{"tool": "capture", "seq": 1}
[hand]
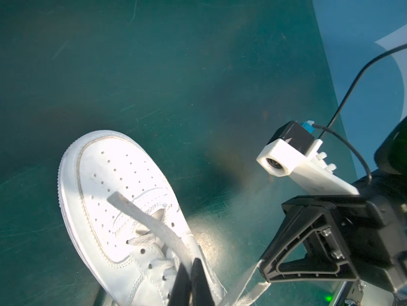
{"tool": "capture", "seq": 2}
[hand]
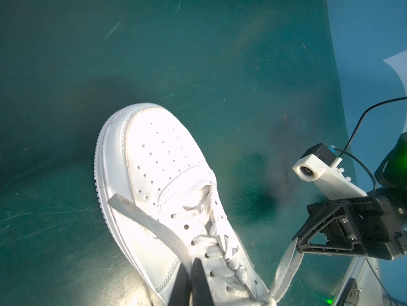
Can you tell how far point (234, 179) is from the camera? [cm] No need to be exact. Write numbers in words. Twenty-six centimetres.
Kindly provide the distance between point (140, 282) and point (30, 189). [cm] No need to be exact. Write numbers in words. Thirteen centimetres.
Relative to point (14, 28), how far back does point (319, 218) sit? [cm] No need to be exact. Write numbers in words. Twelve centimetres.
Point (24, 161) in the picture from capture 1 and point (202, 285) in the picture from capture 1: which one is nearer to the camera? Point (202, 285) in the picture from capture 1.
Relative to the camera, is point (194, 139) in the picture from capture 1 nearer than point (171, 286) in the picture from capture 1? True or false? False.
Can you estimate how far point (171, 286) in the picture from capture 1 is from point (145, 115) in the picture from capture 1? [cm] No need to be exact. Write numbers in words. Seventeen centimetres.
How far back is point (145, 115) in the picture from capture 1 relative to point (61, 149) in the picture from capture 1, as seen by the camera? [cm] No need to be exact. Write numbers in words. Five centimetres.
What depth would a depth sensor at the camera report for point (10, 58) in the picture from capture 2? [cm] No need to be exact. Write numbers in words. Thirteen centimetres.
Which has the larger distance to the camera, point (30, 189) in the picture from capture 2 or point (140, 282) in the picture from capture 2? Point (140, 282) in the picture from capture 2.
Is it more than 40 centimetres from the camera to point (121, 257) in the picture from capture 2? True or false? False.
